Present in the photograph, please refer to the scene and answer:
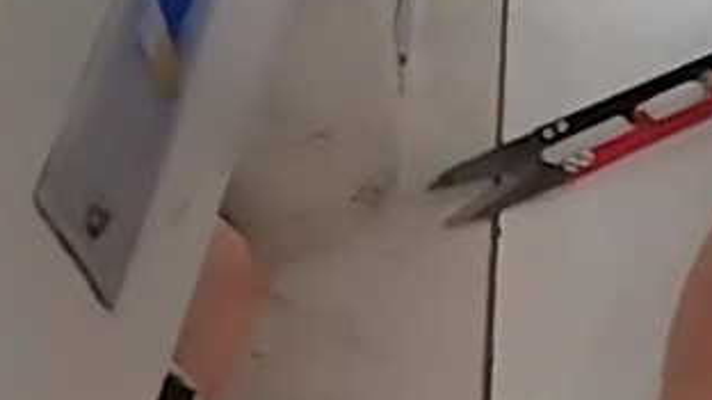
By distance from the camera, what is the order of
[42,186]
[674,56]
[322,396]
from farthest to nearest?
[674,56]
[322,396]
[42,186]

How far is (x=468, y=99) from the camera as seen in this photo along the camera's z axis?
0.44 m

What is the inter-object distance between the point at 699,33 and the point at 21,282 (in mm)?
328

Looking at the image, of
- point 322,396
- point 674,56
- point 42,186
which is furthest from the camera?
point 674,56

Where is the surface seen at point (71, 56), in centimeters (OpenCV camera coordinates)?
(-3.4, -1.7, 15.1)

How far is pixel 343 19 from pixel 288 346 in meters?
0.09

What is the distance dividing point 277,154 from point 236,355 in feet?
0.19

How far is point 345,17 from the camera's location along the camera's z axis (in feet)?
1.11

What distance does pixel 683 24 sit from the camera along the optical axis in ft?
1.40

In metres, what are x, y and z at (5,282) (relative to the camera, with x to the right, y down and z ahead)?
(-0.038, 0.009, 0.139)

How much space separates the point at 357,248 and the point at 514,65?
11.5 cm

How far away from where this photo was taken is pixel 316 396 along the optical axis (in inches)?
13.85

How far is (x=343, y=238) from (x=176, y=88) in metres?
0.20

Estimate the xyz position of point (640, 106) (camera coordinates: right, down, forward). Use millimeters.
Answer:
(89, -29, 397)

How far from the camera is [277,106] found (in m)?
0.34

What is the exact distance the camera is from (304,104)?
0.35 meters

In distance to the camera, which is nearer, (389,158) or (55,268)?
(55,268)

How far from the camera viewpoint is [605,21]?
436mm

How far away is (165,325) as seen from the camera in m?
0.18

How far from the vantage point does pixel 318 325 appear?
36.3 centimetres

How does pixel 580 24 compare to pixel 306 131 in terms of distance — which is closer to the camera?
pixel 306 131

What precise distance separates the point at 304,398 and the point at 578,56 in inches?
6.65
